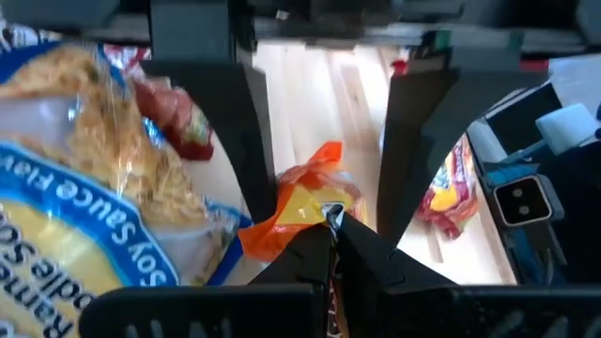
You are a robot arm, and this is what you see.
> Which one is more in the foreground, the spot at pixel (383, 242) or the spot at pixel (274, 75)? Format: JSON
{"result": "spot at pixel (383, 242)"}
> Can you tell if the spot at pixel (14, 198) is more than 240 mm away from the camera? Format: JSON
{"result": false}
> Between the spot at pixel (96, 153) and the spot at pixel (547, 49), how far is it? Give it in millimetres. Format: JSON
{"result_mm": 166}
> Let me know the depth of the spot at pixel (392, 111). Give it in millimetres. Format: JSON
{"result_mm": 131}
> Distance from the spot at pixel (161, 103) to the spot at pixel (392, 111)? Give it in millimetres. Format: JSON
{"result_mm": 118}
